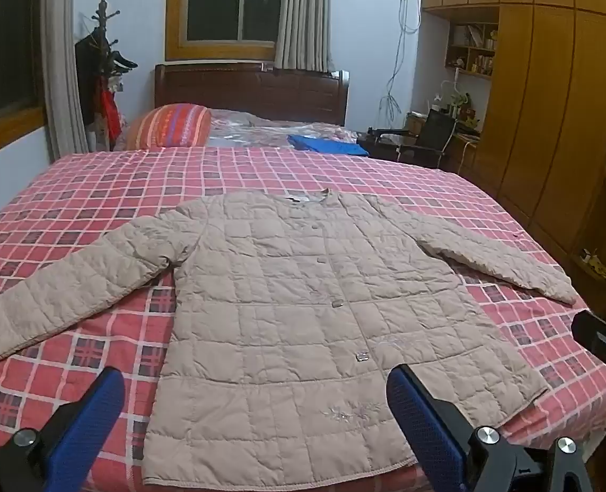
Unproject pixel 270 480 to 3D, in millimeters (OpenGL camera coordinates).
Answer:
(-22, -201, -230)

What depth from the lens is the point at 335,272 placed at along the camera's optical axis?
1.594 ft

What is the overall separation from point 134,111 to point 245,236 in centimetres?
299.1

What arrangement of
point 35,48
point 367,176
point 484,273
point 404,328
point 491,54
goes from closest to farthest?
point 404,328, point 484,273, point 367,176, point 35,48, point 491,54

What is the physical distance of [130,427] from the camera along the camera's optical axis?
0.843 ft

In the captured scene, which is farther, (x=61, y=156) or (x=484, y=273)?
(x=61, y=156)

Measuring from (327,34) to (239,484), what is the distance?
3.190 metres

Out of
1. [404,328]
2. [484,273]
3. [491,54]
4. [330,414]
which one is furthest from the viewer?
[491,54]

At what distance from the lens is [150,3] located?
7.283 ft

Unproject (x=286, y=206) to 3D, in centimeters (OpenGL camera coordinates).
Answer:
(-3.1, 7.5, -62.3)

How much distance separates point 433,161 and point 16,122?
2.943 metres

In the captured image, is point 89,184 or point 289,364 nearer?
point 289,364

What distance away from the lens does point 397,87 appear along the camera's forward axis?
3003mm

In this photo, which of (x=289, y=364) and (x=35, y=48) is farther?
(x=35, y=48)

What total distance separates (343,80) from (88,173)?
2670mm

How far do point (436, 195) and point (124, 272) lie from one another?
2.725 ft

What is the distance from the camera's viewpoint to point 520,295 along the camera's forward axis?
52.7 centimetres

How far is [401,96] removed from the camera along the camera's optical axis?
3053 millimetres

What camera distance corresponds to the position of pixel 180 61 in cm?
262.0

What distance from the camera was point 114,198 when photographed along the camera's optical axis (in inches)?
25.57

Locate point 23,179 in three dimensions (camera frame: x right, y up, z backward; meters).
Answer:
(-1.628, 0.449, -1.390)

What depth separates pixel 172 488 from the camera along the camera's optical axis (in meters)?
0.213

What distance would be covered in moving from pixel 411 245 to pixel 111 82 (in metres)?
2.631
